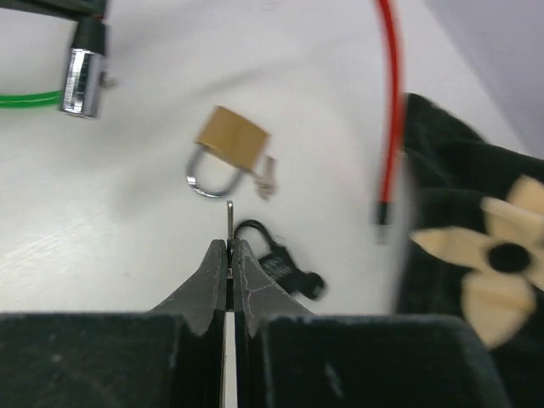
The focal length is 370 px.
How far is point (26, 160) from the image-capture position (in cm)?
33.3

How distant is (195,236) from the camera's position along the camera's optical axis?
366 millimetres

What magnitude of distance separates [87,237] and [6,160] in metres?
0.109

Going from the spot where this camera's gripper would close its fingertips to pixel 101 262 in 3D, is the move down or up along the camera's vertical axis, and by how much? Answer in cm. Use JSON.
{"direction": "down", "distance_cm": 3.8}

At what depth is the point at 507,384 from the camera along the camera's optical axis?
0.287 m

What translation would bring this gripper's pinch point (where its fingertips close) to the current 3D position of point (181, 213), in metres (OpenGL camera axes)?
(-0.076, 0.007, -0.219)

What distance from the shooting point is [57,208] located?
1.086 ft

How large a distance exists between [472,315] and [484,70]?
40.7 centimetres

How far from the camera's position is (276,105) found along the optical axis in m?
0.439

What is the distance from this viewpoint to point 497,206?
0.344m

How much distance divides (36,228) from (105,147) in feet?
0.336

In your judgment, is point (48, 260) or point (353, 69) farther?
point (353, 69)

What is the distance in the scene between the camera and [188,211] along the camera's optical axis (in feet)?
1.216

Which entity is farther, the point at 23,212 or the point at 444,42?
the point at 444,42

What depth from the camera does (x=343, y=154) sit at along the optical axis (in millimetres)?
450

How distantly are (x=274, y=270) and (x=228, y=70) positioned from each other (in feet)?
0.792

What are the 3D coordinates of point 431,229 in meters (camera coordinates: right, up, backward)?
(0.160, -0.026, -0.389)

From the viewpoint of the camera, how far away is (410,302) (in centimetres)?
37.7

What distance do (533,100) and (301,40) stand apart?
0.340m

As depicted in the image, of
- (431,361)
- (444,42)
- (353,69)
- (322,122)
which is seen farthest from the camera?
(444,42)

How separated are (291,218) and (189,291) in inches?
12.55

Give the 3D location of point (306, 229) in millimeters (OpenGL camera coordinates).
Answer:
(36, -28, -407)

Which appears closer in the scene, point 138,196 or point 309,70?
point 138,196

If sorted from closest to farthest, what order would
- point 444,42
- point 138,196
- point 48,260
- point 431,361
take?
point 431,361 → point 48,260 → point 138,196 → point 444,42

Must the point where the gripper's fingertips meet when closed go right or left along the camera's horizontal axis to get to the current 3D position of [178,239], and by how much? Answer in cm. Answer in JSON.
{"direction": "left", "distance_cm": 7.7}

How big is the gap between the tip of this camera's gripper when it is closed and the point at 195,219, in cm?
23.1

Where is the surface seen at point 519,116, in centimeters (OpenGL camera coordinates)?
(35.4, 12.5, -56.3)
